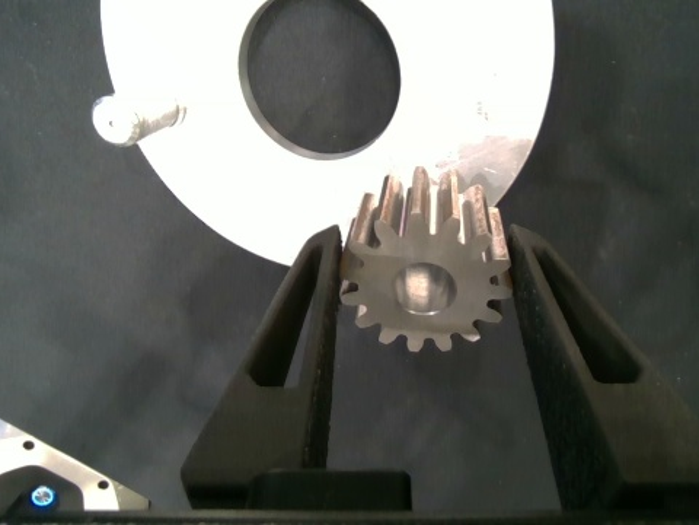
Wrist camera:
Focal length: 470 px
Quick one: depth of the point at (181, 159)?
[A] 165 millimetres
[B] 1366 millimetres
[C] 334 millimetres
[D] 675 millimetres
A
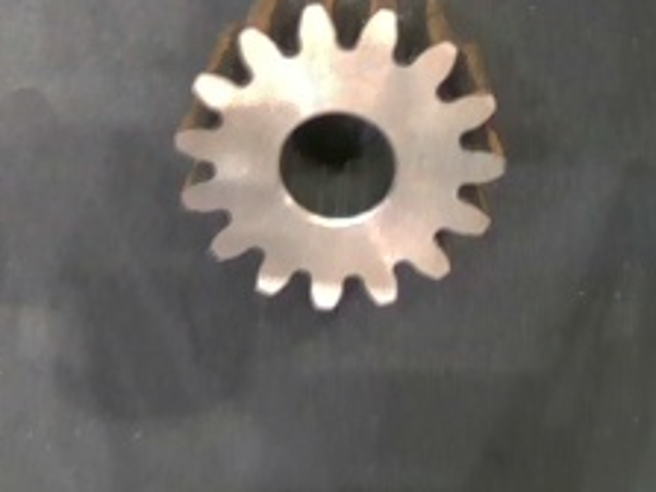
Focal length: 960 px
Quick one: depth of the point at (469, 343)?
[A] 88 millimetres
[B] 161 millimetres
B
